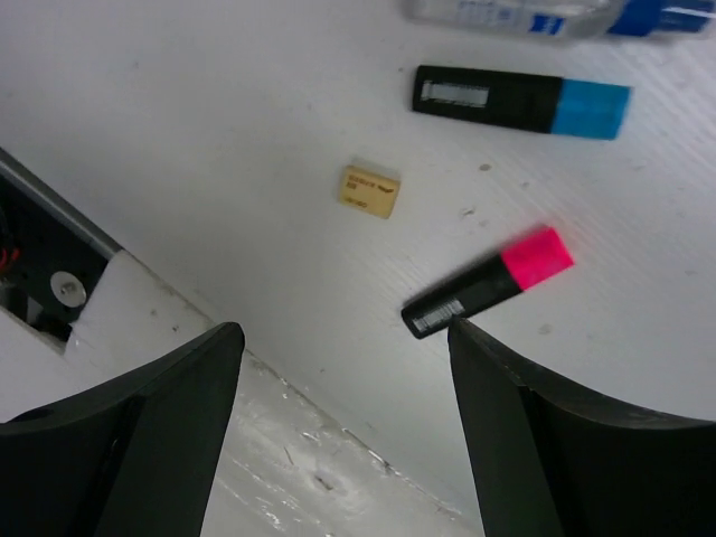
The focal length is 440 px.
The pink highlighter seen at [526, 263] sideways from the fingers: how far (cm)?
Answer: 9.9 cm right
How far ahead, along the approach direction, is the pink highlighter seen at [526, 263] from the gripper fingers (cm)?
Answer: approximately 8.1 cm
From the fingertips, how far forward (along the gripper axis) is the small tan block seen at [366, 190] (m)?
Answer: approximately 0.117 m
